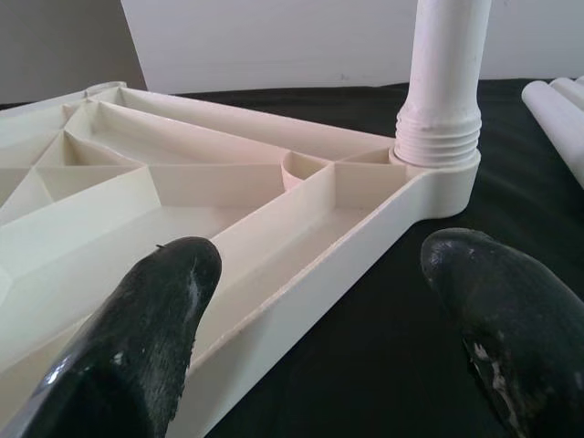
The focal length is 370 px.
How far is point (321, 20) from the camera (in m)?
0.484
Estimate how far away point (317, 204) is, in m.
0.214
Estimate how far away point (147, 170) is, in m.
0.243
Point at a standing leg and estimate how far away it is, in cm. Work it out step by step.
Position in the image: (443, 81)
Edges: (410, 78), (476, 85)
Size in pixels = √((476 − 410)² + (85 − 78)²) = 66 px
Physical size ≈ 3.4 cm
Distance = focal length × physical size / size in pixels = 370 × 3.4 / 66 = 19.1 cm
